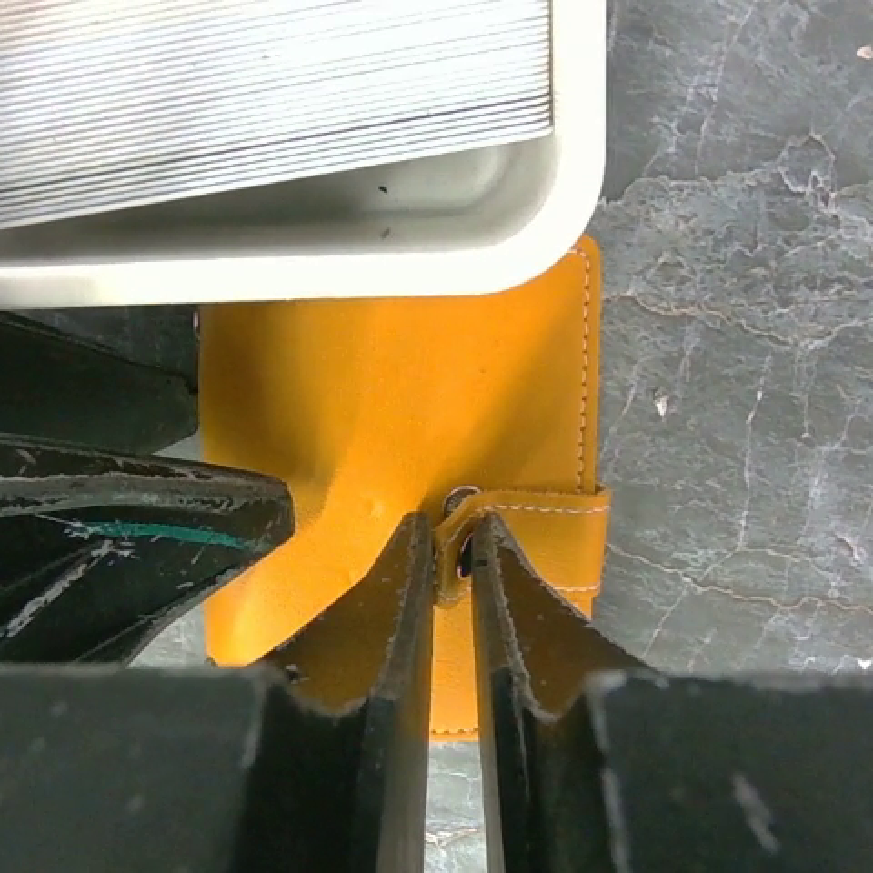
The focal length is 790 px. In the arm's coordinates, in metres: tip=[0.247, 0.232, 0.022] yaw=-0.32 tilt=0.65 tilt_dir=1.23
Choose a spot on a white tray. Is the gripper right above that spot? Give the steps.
White tray: at (355, 240)
Spot straight below the gripper: (453, 524)
Gap right in the picture ≈ -0.013 m
Gap up in the picture ≈ 0.053 m
Picture right, in the arm's axes = (cos(yaw), sin(yaw)) = (cos(-0.32), sin(-0.32)) = (0.949, -0.315)
Picture up, in the arm's axes = (-sin(yaw), cos(yaw)) = (0.315, 0.949)
Move = gap right × picture right + gap up × picture up = -0.013 × (0.949, -0.315) + 0.053 × (0.315, 0.949) = (0.004, 0.054) m
New position = tip + move = (0.247, 0.232) + (0.004, 0.054) = (0.251, 0.286) m
Length of the move = √(0.004² + 0.054²) = 0.054 m
Lined up (within 0.02 m)? 0.054 ≥ 0.02, so no
